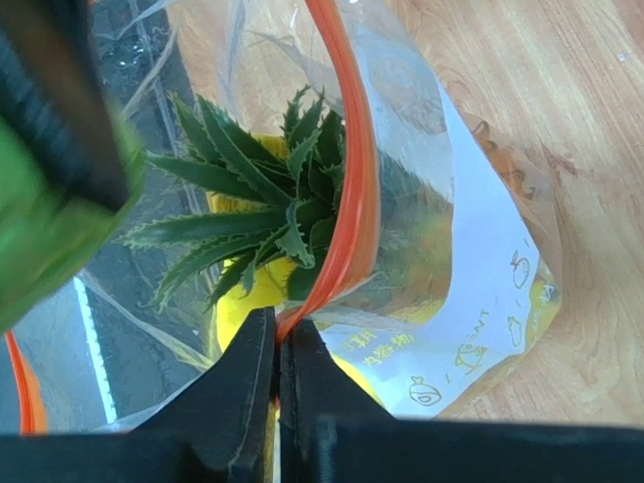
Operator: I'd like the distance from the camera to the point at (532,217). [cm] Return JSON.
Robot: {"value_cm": 33.7}
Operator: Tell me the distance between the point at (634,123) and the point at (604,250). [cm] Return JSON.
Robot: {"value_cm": 6.5}
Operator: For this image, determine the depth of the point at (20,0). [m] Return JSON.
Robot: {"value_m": 0.079}
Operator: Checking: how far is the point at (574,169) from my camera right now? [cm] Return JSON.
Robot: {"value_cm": 32.9}
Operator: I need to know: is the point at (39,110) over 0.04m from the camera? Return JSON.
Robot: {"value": true}
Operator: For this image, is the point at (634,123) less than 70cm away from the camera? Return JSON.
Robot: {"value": true}
